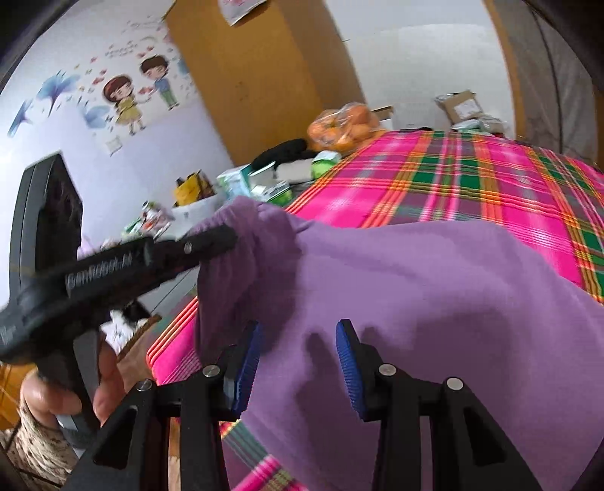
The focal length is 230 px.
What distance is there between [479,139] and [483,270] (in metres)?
0.470

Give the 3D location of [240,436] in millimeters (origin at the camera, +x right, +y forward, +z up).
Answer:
(-44, 134, -129)

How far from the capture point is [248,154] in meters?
1.332

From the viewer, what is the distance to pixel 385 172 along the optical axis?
0.355 m

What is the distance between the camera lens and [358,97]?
1.100m

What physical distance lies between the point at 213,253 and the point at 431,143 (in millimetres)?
510

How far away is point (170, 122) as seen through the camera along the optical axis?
1072 millimetres

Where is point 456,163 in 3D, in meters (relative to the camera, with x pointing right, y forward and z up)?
(0.270, 0.304, 0.175)

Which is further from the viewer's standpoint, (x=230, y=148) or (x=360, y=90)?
(x=230, y=148)

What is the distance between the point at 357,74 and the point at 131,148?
1.438 meters

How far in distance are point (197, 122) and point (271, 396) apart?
1.626 m

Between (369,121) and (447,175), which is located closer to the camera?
(447,175)

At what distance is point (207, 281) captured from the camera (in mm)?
162

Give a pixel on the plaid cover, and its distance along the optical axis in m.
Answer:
[472, 178], 0.259 m

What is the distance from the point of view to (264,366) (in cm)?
16.4

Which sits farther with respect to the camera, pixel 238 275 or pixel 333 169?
pixel 333 169

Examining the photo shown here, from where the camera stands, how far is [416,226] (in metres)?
0.193

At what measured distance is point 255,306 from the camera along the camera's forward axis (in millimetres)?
191
